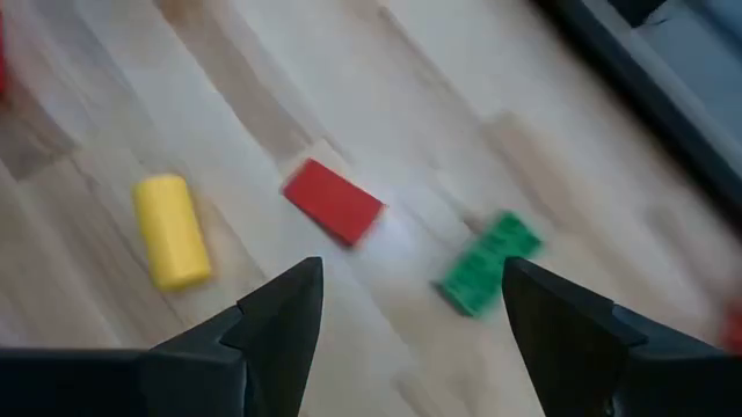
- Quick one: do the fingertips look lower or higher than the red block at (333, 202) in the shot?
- The fingertips are lower in the shot.
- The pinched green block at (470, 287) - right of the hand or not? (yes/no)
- Yes.
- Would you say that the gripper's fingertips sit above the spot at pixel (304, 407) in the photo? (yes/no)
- Yes.
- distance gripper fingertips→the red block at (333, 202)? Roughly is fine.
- Roughly 12 centimetres.
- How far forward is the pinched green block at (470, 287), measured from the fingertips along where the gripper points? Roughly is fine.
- Estimated 9 centimetres.
